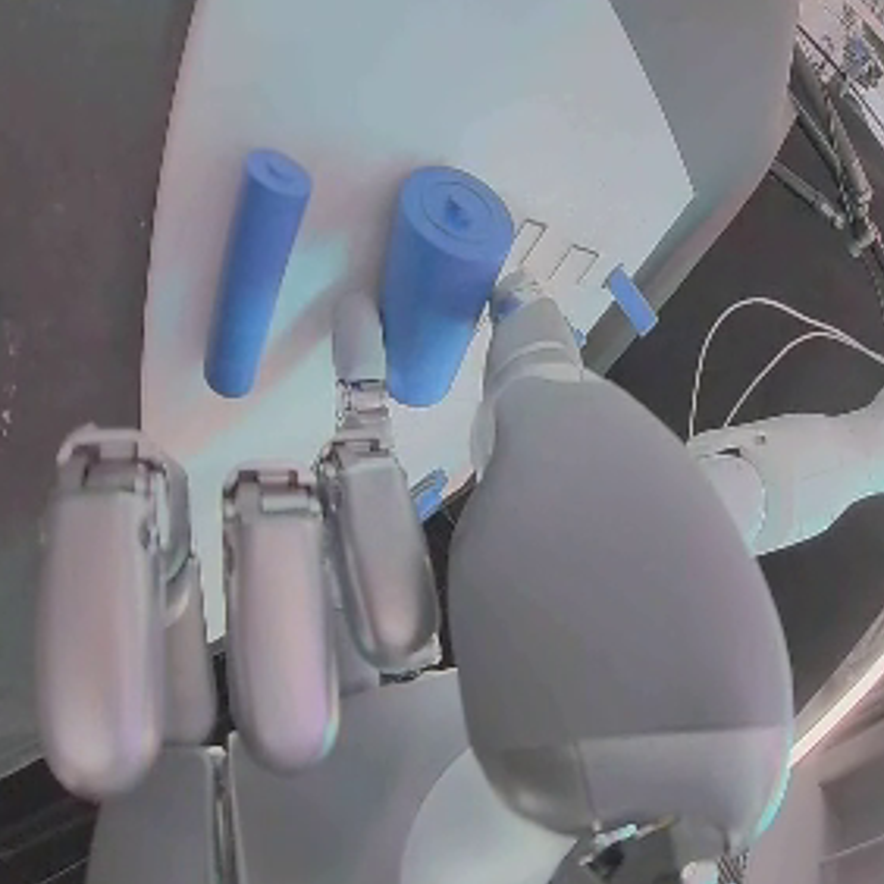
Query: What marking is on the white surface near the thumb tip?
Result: There are thin, dark rectangular outlines on it.
Query: Measure longest side of the thin blue cylinder located at (255,271). I need it in centimetres.
Result: about 4.9cm
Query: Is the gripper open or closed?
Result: Partly open
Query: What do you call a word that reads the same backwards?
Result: A palindrome
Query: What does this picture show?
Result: A grey robotic hand reaches over a white surface with blue cylinders on it, with cables and another white robotic part to the right.
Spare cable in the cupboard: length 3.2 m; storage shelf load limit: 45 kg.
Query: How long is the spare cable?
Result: The spare cable is 3.2 m long.
